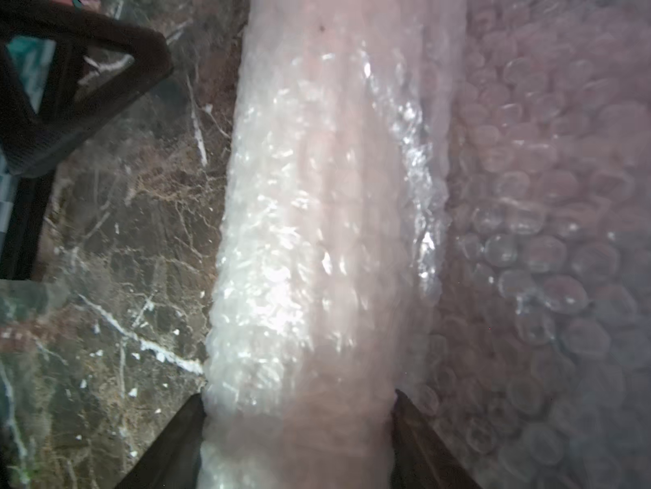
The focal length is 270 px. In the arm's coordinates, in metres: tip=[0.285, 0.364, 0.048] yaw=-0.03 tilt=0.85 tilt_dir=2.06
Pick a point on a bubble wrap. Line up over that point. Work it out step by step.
Bubble wrap: at (324, 350)
Going straight down, the gripper lands at: (293, 406)
Error right in the image ≈ 0.020 m
Error up in the image ≈ 0.020 m
Image right, in the arm's axes = (cos(yaw), sin(yaw)) = (cos(-0.03), sin(-0.03)) = (1.000, -0.030)
Image up, in the arm's axes = (-sin(yaw), cos(yaw)) = (0.030, 1.000)
Move = error right × image right + error up × image up = 0.020 × (1.000, -0.030) + 0.020 × (0.030, 1.000) = (0.021, 0.019) m
Goal = tip + move = (0.285, 0.364) + (0.021, 0.019) = (0.306, 0.383) m
Length of the move = √(0.021² + 0.019²) = 0.028 m
Lined up before the move (within 0.02 m)? 0.028 ≥ 0.02, so no
